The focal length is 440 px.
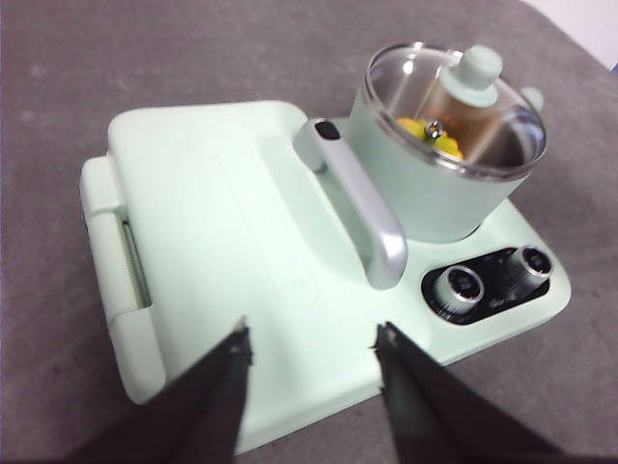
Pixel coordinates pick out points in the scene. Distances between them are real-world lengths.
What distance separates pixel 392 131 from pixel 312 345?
0.166m

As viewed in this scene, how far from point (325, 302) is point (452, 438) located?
0.201m

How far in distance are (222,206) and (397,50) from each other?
20.2 cm

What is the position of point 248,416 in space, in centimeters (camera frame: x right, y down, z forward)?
(-3.5, 9.6, 23.1)

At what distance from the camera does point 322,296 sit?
284mm

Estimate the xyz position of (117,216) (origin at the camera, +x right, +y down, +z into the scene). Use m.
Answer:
(-0.134, -0.011, 0.297)

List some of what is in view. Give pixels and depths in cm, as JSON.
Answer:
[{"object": "pumpkin", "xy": [426, 129], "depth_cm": 36.4}, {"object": "lid", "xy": [455, 115], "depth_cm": 35.9}]

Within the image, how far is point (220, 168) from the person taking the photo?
12.87 inches

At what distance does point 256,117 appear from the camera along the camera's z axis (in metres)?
0.373

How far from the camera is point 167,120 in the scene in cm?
34.2

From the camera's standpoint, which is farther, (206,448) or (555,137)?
(555,137)

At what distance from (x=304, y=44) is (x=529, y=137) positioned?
373 millimetres

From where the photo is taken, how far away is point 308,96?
55.7 cm

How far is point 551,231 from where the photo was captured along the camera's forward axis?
519 mm

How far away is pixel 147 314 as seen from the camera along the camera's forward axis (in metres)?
0.256

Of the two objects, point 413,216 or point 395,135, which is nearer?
point 395,135

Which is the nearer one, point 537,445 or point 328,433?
point 537,445

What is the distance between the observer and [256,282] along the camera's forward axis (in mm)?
277
